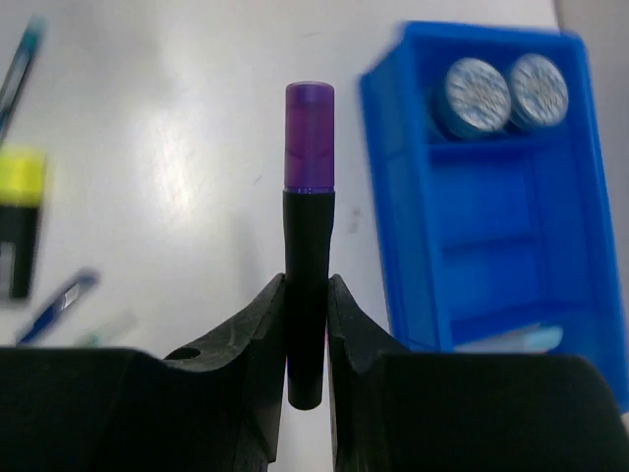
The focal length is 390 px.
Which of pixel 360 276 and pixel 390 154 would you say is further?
pixel 360 276

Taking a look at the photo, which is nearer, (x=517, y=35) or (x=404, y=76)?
(x=404, y=76)

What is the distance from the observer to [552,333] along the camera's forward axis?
0.376 meters

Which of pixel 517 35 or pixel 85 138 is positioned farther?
pixel 517 35

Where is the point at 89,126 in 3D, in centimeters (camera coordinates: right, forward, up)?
(-17.8, 29.1, 8.1)

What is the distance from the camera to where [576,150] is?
0.360 meters

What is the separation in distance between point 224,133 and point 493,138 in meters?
0.247

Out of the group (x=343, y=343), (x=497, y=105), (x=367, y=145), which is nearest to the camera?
(x=343, y=343)

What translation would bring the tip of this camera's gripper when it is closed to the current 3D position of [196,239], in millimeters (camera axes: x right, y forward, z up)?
(-97, 163, 14)

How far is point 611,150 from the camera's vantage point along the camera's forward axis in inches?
17.09

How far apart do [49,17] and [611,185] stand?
571 millimetres

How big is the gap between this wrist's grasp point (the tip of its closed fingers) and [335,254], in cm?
20.2

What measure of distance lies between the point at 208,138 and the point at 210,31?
0.092 m

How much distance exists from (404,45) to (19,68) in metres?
0.279

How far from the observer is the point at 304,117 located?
4.18 inches

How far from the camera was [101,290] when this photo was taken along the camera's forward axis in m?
0.287

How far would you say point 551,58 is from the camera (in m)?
0.355

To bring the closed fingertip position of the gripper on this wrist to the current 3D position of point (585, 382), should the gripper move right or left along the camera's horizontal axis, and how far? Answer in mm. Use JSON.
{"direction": "right", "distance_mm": 29}

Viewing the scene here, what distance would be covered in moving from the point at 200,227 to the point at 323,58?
0.192 meters

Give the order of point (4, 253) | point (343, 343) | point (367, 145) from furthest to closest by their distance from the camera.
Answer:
point (367, 145)
point (4, 253)
point (343, 343)

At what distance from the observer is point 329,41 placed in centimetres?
36.0

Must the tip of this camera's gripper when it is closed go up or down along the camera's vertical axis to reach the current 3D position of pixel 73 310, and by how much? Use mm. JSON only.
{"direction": "down", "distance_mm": 37}

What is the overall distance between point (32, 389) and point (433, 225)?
0.902 ft

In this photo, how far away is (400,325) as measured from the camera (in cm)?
35.0

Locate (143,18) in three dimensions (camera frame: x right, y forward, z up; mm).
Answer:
(-144, 307, 173)

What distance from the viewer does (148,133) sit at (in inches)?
11.97

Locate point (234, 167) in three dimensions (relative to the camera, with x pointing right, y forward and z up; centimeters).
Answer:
(-7.5, 32.5, 5.5)
